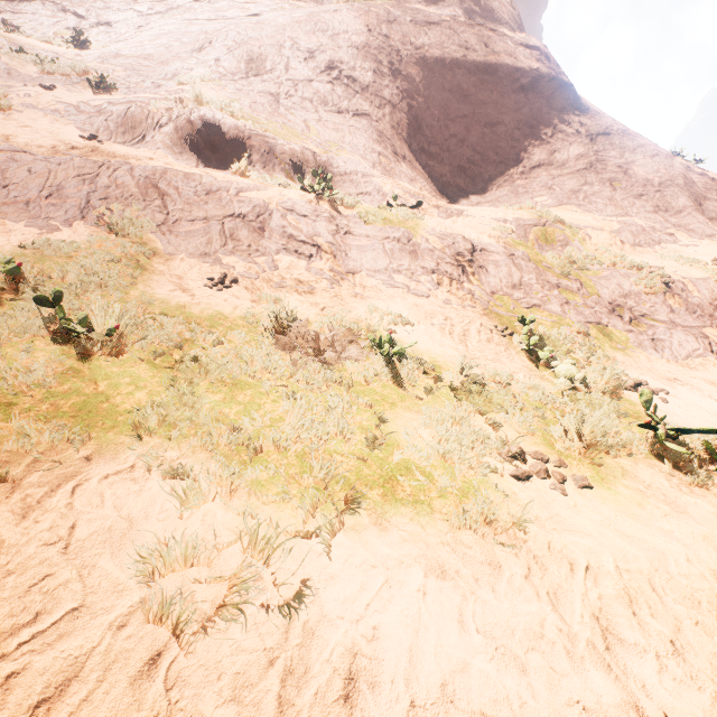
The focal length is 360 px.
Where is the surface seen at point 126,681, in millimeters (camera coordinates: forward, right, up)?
(1337, -867, -1205)

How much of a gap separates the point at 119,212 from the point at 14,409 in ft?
17.0

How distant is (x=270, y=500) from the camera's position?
227 cm

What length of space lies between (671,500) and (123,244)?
24.3 feet

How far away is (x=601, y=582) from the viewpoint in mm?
2225

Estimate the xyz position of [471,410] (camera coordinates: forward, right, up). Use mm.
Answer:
(3910, 1228, -568)

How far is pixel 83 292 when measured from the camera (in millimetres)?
4359

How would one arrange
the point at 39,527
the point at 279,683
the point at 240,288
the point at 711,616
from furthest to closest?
1. the point at 240,288
2. the point at 711,616
3. the point at 39,527
4. the point at 279,683

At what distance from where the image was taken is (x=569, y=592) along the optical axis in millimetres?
2107

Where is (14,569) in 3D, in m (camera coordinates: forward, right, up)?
(1.61, -1.54, -0.95)

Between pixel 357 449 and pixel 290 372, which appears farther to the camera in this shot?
pixel 290 372

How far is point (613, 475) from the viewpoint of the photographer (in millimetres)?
3373

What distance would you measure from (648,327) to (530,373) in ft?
14.9

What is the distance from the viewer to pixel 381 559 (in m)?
2.04

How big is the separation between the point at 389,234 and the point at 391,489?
5936 mm

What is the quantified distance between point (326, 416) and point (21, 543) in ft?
6.37

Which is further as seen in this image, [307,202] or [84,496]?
[307,202]

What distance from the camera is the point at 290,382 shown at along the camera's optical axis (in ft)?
12.1

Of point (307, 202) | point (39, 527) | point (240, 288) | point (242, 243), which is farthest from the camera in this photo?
point (307, 202)

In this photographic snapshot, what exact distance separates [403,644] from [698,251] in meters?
14.8

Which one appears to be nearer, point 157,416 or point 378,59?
point 157,416

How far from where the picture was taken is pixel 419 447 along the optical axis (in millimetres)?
2975

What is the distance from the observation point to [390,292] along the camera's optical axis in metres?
6.36
